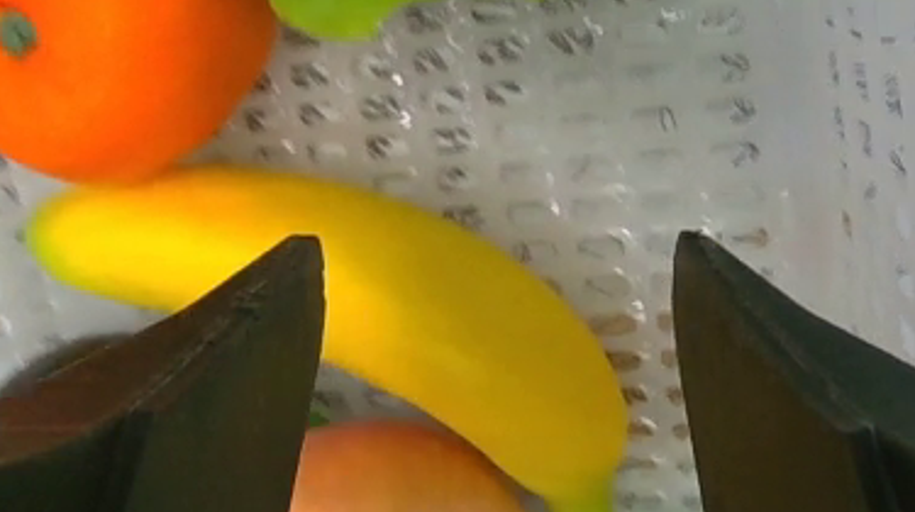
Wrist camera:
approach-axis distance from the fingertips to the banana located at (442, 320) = 0.012 meters
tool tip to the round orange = 0.089 meters
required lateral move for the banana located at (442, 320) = left
